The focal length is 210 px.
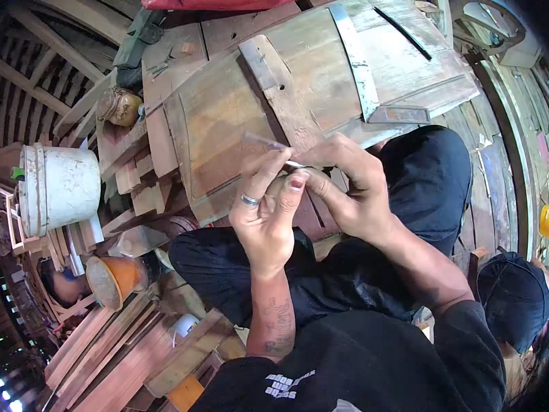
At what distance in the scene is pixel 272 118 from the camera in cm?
29.2

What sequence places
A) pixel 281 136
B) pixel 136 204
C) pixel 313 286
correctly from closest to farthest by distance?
pixel 281 136
pixel 313 286
pixel 136 204

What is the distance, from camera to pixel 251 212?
218mm

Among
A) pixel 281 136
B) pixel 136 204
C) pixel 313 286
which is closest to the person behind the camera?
pixel 281 136

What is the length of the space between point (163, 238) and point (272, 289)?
665 mm

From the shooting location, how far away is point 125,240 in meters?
0.646

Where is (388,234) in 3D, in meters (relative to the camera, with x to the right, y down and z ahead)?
(0.133, 0.032, 0.220)

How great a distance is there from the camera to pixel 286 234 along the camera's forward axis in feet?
0.710

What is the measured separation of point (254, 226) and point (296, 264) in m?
0.243

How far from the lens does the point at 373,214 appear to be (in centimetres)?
20.2

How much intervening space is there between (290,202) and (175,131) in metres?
0.294

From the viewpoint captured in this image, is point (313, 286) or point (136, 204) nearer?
point (313, 286)

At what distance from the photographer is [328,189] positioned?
0.207 metres

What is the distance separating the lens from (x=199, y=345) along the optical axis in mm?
434

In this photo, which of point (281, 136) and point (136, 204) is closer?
point (281, 136)

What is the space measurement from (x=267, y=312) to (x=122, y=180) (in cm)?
62.1

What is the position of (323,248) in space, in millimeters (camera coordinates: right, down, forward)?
(115, 97, 475)

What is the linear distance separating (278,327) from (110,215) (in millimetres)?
1452

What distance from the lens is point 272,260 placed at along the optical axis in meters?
0.230

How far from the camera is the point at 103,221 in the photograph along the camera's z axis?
3.962 ft

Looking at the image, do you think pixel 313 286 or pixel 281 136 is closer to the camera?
pixel 281 136

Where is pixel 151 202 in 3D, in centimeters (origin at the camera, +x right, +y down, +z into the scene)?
(-40.1, -1.2, 60.8)

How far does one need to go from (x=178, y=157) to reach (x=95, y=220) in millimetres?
796
